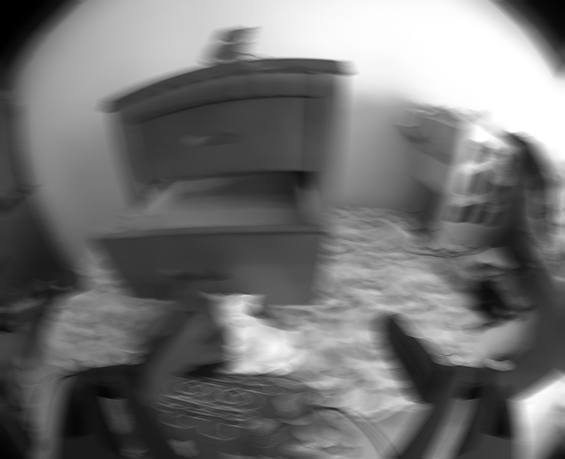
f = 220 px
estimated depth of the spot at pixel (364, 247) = 64.2 cm
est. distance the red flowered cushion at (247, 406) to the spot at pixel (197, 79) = 49.6 cm
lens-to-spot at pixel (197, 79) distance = 26.9 cm
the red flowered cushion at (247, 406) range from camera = 20.4 cm
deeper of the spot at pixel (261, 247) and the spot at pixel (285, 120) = the spot at pixel (285, 120)
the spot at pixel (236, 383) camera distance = 23.2 cm
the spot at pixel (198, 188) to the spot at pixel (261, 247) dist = 36.9 cm
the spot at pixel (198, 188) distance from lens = 53.4 cm
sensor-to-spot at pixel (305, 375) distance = 36.0 cm
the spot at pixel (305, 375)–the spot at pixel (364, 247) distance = 42.5 cm
